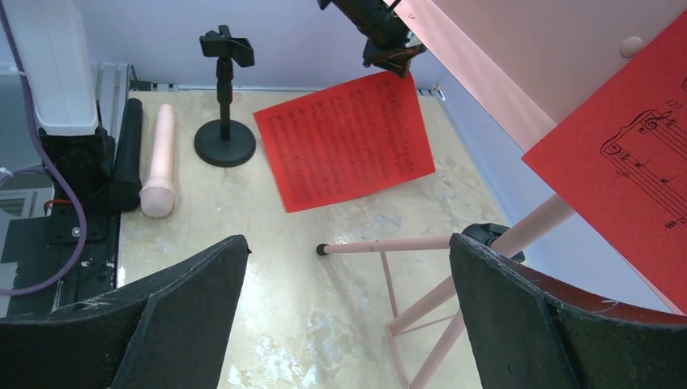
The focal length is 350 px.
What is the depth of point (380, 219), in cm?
65.9
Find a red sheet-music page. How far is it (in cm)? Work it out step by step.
Location: (347, 143)
Opposite edges: (270, 165), (421, 118)
Size in the image = sqrt((421 - 270)^2 + (165 - 118)^2) = 158 px
Actual size ≈ 28.7 cm
Depth = focal length * actual size / size in the image = 350 * 28.7 / 158 = 63.6 cm
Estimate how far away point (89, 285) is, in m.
0.469
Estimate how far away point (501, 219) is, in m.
0.740
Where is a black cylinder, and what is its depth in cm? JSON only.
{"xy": [125, 185], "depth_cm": 52.1}
